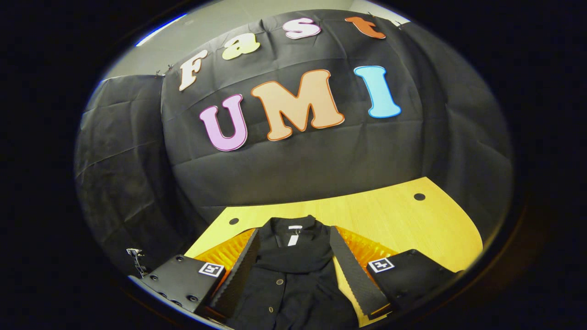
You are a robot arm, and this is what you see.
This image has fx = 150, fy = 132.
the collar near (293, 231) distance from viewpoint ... 49.7 cm.
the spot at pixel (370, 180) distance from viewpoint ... 66.9 cm.
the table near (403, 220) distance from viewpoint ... 38.9 cm.
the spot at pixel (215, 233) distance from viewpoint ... 56.8 cm.
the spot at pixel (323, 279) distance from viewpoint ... 27.5 cm.
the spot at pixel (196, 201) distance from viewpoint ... 87.4 cm.
